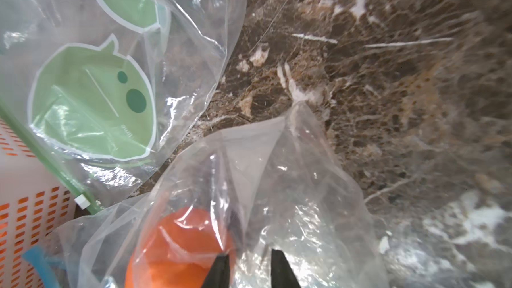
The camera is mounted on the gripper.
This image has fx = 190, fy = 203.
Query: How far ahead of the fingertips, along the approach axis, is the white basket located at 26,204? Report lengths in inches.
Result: 3.4 in.
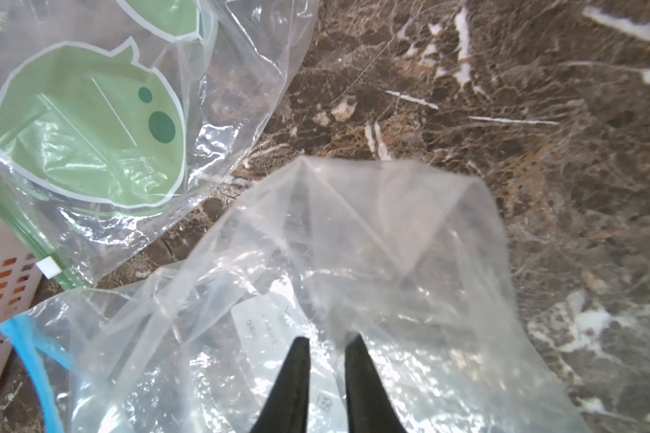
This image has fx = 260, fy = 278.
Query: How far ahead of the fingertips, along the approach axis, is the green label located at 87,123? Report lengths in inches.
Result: 3.3 in.
